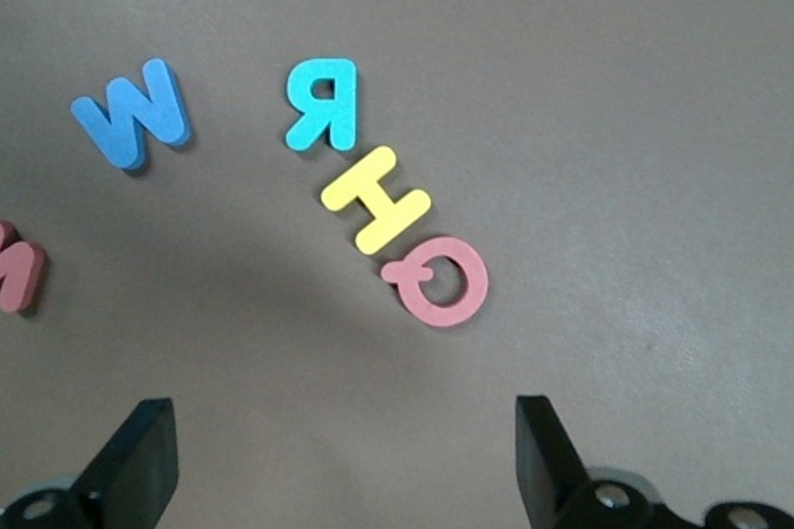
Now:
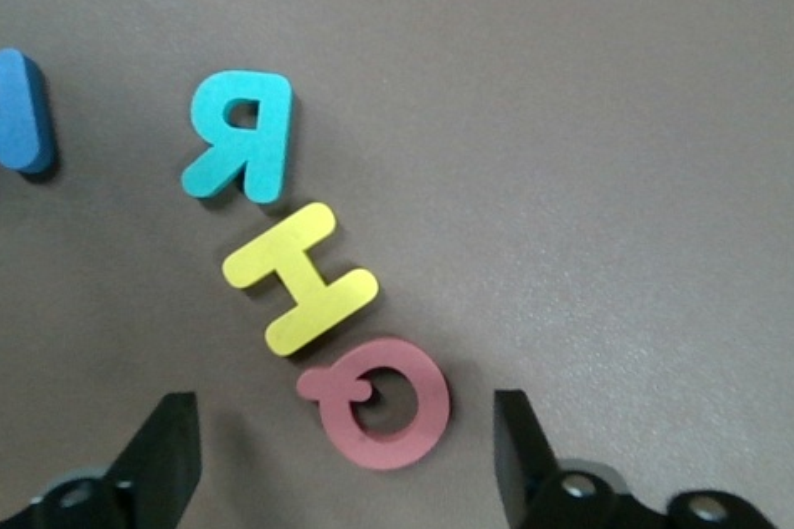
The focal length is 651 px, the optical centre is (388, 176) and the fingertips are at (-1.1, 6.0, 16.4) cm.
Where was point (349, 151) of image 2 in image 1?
[399, 109]
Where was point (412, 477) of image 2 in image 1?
[465, 331]
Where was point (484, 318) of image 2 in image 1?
[508, 219]
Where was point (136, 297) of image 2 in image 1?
[260, 224]
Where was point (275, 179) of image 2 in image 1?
[351, 133]
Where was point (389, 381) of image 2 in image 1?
[444, 265]
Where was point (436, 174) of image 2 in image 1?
[463, 120]
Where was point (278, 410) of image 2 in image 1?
[368, 292]
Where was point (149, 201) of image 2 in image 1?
[262, 157]
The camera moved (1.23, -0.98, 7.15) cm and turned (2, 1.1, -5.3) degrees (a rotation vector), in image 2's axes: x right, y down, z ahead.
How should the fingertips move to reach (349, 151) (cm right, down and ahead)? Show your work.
Match in image 1: (399, 109)
Lens distortion: small
Without the rotation = (399, 109) rotated by (-2, -1.1, 5.3) degrees = (392, 133)
Parallax in x = 392 - 349 = 43 px
Pixels from centre = 392 - 388 = 4 px
Depth = (focal length × move right - pixels from centre × move ahead) / parallax = (651 × 1.23 - 4 × 7.15) / 43 = (800.73 - 28.6) / 43 = 772.13 / 43 = 18.0 cm
Right of the camera = (x - centre x) × depth / focal length = (349 - 388) × 18.0 / 651 = -1.1 cm
Down from the camera = (y - centre y) × depth / focal length = (151 - 176) × 18.0 / 651 = -0.7 cm
Offset = (right, down, depth) - fingertips = (-1.1, -0.7, 18.0) - (-1.1, 6.0, 16.4) = (0.0, -6.7, 1.6) cm
Between the fingers? no
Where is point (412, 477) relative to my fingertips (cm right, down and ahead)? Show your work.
Match in image 1: (465, 331)
Lens distortion: small
Without the rotation = (465, 331) rotated by (-2, -1.1, 5.3) degrees = (437, 361)
Parallax in y = 361 - 477 = -116 px
Pixels from centre = 361 - 176 = 185 px
Depth = (focal length × move down - pixels from centre × move ahead) / parallax = (651 × (-0.98) - 185 × 7.15) / (-116) = (-637.98 - 1322.75) / (-116) = -1960.73 / (-116) = 16.9 cm
Right of the camera = (x - centre x) × depth / focal length = (412 - 388) × 16.9 / 651 = 0.6 cm
Down from the camera = (y - centre y) × depth / focal length = (477 - 176) × 16.9 / 651 = 7.8 cm
Offset = (right, down, depth) - fingertips = (0.6, 7.8, 16.9) - (-1.1, 6.0, 16.4) = (1.7, 1.8, 0.5) cm
Between the fingers? no
